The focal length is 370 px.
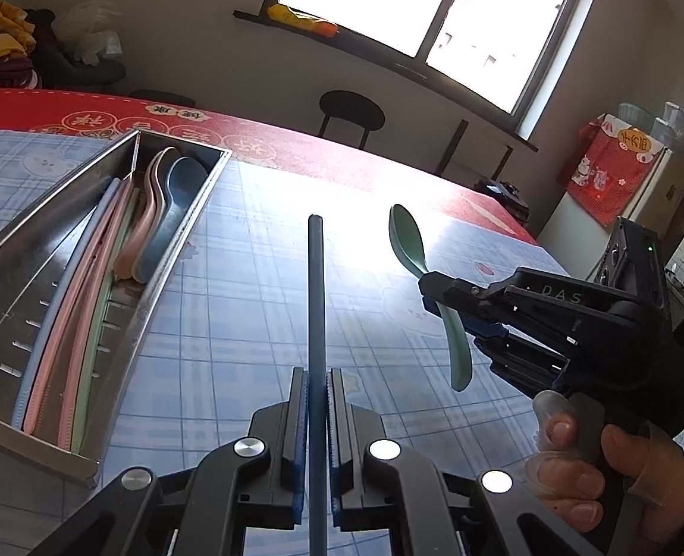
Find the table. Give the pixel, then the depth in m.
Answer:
[211, 316], 0.199 m

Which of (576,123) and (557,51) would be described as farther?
(576,123)

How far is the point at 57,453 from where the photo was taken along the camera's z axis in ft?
0.241

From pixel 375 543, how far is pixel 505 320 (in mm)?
132

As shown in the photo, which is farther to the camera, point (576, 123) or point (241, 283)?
point (576, 123)

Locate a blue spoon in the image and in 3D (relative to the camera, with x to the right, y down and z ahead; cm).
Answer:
(175,197), at (-12.0, -5.9, 24.2)

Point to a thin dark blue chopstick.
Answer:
(316, 304)

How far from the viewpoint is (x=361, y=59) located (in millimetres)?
1185

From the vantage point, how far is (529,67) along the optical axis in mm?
1542

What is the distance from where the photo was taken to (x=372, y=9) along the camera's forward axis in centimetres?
118.3

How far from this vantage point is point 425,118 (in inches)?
56.09

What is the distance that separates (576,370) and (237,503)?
0.580 ft

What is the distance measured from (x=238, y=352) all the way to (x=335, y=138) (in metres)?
1.259

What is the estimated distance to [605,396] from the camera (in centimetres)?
14.3

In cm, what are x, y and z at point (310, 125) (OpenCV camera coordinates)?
(-11.3, -57.3, 129.2)

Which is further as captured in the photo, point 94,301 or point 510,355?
point 510,355

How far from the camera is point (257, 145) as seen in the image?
46.6 centimetres

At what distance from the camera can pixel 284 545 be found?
0.116 meters

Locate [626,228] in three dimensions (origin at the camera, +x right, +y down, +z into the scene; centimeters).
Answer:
(17.4, -3.1, 17.2)

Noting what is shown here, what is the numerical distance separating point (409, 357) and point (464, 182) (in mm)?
1640
